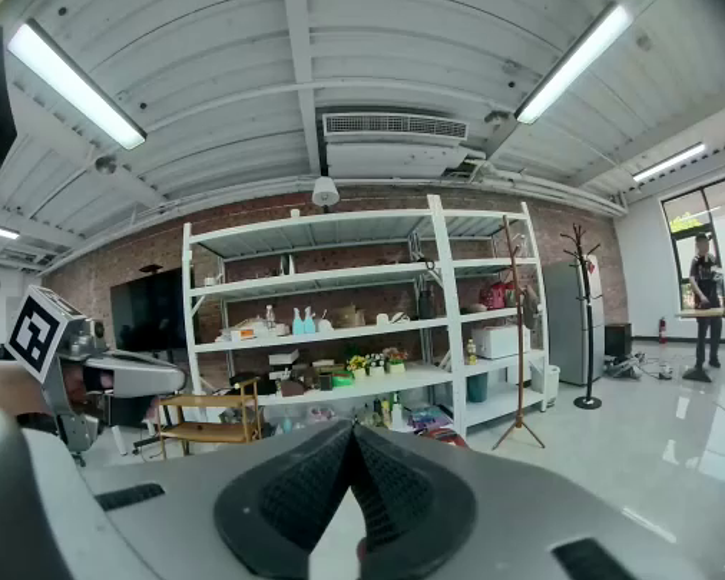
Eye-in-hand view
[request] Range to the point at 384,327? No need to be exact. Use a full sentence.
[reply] The camera sees the point at 384,327 at a depth of 146 centimeters.
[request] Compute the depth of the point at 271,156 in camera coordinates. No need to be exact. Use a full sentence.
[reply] The point at 271,156 sits 204 centimeters from the camera.
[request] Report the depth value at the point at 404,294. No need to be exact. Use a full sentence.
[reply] The point at 404,294 has a depth from the camera of 218 centimeters.
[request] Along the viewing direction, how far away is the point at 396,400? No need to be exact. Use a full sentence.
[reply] The photo places the point at 396,400 at a depth of 155 centimeters.
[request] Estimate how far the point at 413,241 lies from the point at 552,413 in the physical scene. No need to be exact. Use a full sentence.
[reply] Measured in 3D, the distance from the point at 552,413 to the point at 413,241 is 216 centimeters.
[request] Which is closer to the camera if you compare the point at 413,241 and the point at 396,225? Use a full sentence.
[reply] Of the point at 413,241 and the point at 396,225, the camera is closer to the point at 396,225.
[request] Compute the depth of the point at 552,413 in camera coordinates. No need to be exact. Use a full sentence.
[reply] The point at 552,413 appears at a camera distance of 145 centimeters.
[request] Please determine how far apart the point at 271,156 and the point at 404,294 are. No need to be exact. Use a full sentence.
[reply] The distance separating the point at 271,156 and the point at 404,294 is roughly 199 centimeters.
